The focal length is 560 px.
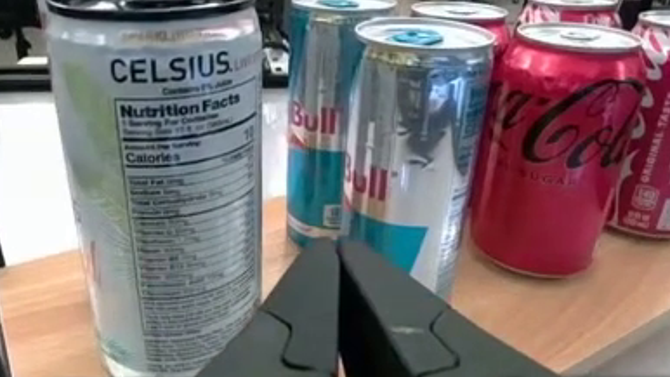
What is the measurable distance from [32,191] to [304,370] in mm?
458

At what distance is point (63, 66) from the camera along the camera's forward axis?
5.15 inches

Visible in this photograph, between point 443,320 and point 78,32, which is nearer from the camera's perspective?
point 443,320

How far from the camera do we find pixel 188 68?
0.422 ft

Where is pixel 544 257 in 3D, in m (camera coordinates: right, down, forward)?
(0.104, 0.035, 0.298)

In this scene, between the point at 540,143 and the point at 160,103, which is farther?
the point at 540,143

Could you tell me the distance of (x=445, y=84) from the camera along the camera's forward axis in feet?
0.67

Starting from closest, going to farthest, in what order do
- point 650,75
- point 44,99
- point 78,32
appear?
point 78,32 → point 650,75 → point 44,99

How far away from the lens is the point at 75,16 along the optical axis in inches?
4.95

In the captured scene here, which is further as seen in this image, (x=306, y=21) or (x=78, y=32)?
(x=306, y=21)

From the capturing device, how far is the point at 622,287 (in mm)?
301

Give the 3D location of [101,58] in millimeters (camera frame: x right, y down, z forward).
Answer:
(-54, -30, 125)

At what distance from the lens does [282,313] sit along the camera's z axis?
2.95 inches

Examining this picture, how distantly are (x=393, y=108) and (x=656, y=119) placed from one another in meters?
0.19

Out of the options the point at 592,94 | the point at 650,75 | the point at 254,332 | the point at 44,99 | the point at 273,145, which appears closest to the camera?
the point at 254,332

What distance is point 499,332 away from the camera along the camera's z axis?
0.26m

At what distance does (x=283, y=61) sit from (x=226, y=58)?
1.999 feet

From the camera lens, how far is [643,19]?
32.3 centimetres

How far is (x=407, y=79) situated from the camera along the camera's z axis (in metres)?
0.20

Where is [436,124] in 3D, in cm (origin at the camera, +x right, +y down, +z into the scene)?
(3.6, -2.3, 21.0)

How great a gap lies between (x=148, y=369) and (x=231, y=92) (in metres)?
0.09

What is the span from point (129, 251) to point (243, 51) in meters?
0.06

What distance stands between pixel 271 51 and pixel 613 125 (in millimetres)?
522
